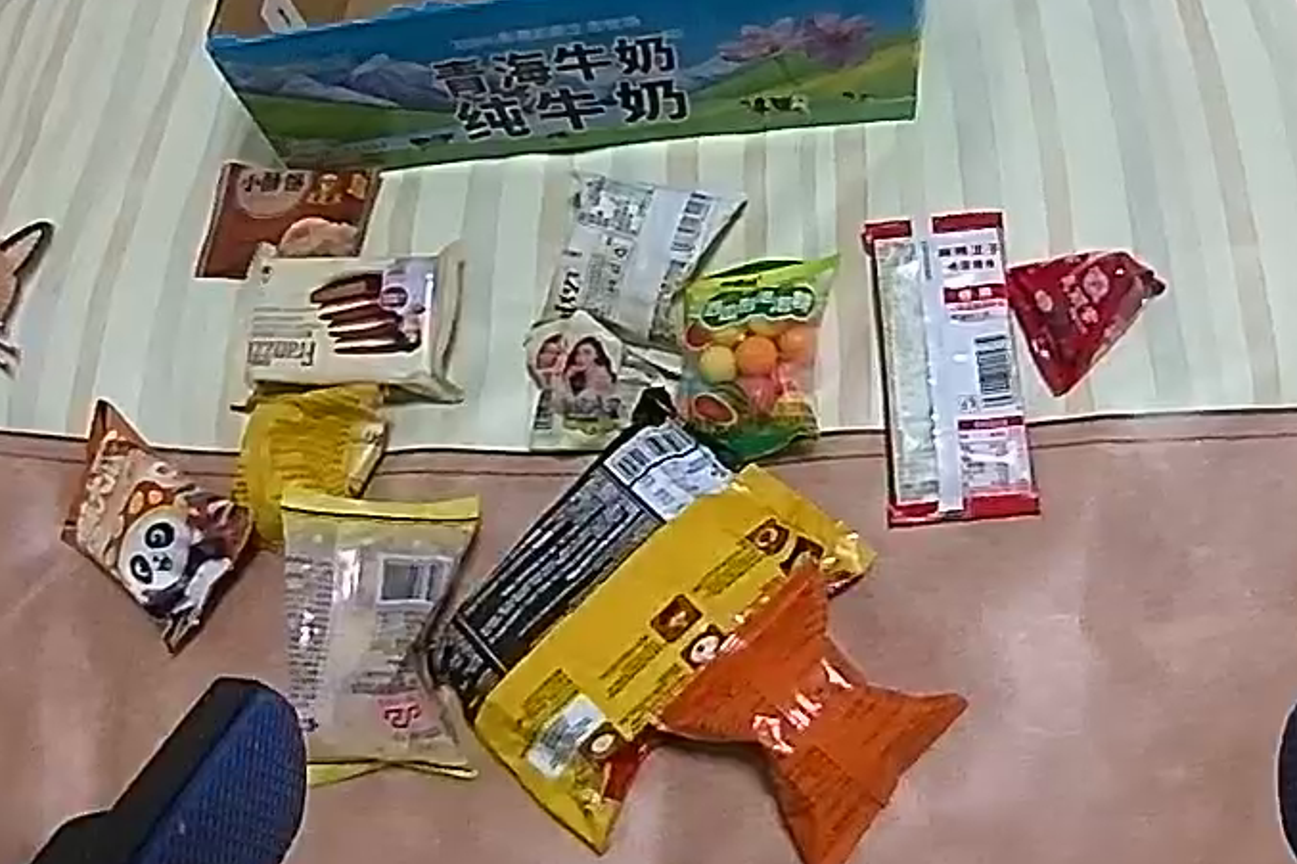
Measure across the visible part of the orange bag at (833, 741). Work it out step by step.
True size ≈ 9.0 cm
Edge pixels: (726, 644), (893, 794)
Apparent size = sqrt((893 - 726)^2 + (794 - 644)^2) = 224 px
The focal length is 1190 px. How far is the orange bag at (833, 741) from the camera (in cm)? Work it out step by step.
Distance from the camera = focal length * true size / apparent size = 1190 * 9.0 / 224 = 47.8 cm
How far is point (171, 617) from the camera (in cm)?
46.6
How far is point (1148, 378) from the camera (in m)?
0.541
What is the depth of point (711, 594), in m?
0.474
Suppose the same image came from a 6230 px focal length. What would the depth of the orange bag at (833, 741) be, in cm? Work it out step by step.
Distance from the camera = focal length * true size / apparent size = 6230 * 9.0 / 224 = 250.3 cm
